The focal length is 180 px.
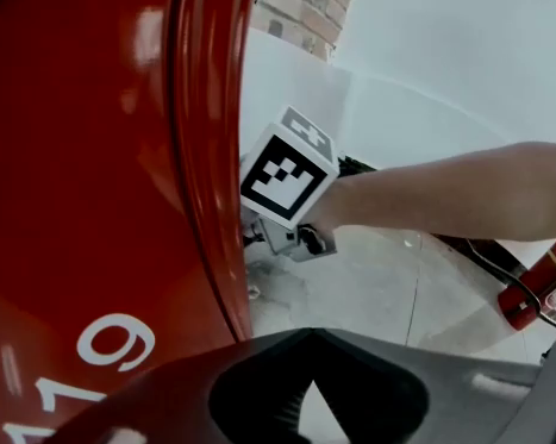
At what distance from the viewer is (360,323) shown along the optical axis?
21.8cm

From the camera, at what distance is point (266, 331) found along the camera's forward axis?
20.8 centimetres

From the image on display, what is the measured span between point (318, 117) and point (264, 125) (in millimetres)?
182

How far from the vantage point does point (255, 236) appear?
7.40 inches

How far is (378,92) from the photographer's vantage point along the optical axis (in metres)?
0.388

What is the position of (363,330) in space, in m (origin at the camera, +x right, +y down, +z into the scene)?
(0.118, 0.154, 0.209)

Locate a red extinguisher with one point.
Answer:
(545,279)

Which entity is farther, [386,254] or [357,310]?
[386,254]

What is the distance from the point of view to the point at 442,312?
0.743ft

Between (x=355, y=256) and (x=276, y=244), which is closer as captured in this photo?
(x=276, y=244)

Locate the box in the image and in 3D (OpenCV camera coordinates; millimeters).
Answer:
(283, 177), at (4, -32, 132)

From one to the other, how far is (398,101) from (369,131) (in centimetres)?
11.3

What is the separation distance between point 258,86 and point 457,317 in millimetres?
583

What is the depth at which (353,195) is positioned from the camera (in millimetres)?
156

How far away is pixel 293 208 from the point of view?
14.6cm

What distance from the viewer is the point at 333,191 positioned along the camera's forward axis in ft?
0.544

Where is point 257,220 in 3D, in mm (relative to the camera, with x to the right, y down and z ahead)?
(-18, -1, 163)

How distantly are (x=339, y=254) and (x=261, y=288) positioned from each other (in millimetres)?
163

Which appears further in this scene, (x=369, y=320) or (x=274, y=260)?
(x=274, y=260)
